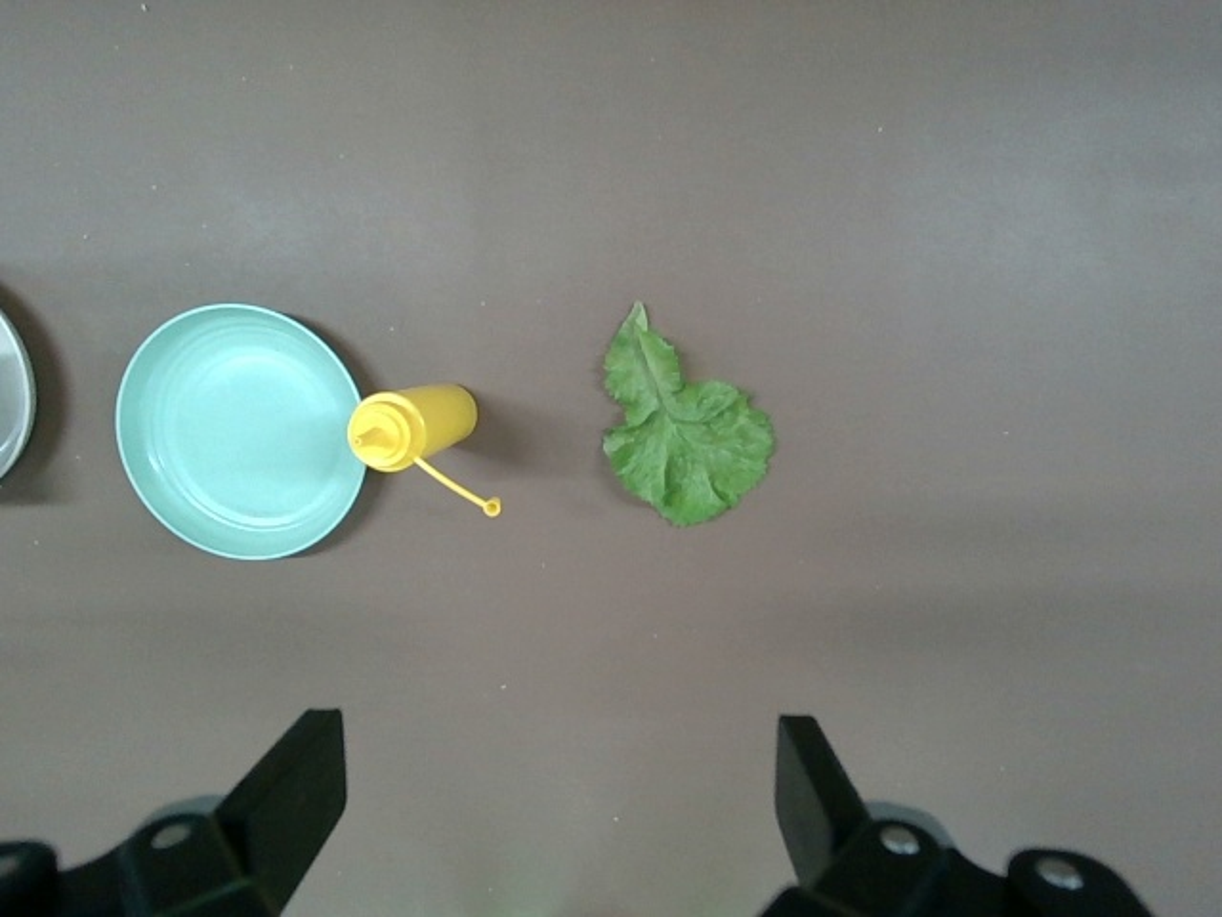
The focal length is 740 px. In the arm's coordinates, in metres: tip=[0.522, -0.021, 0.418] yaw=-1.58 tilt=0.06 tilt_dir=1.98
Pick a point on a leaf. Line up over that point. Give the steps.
Leaf: at (690, 449)
Going straight down, the gripper lands at: (625, 465)
Error right in the picture ≈ 0.050 m
Error up in the picture ≈ 0.011 m
Picture right, in the arm's axes = (cos(yaw), sin(yaw)) = (cos(-1.58), sin(-1.58)) = (-0.009, -1.000)
Picture up, in the arm's axes = (-sin(yaw), cos(yaw)) = (1.000, -0.009)
Move = error right · picture right + error up · picture up = 0.050 · (-0.009, -1.000) + 0.011 · (1.000, -0.009) = (0.011, -0.050) m
New position = tip + move = (0.522, -0.021) + (0.011, -0.050) = (0.533, -0.071) m
Distance to move = √(0.011² + (-0.050)²) = 0.051 m
Lined up to begin with (within 0.02 m)? 0.051 ≥ 0.02, so no
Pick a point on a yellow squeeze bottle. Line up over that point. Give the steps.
Yellow squeeze bottle: at (396, 428)
Going straight down, the gripper lands at: (625, 465)
Error right in the picture ≈ -0.127 m
Error up in the picture ≈ 0.042 m
Picture right, in the arm's axes = (cos(yaw), sin(yaw)) = (cos(-1.58), sin(-1.58)) = (-0.009, -1.000)
Picture up, in the arm's axes = (-sin(yaw), cos(yaw)) = (1.000, -0.009)
Move = error right · picture right + error up · picture up = -0.127 · (-0.009, -1.000) + 0.042 · (1.000, -0.009) = (0.043, 0.127) m
New position = tip + move = (0.522, -0.021) + (0.043, 0.127) = (0.565, 0.106) m
Distance to move = √(0.043² + 0.127²) = 0.134 m
Lined up to begin with (within 0.02 m)? 0.134 ≥ 0.02, so no
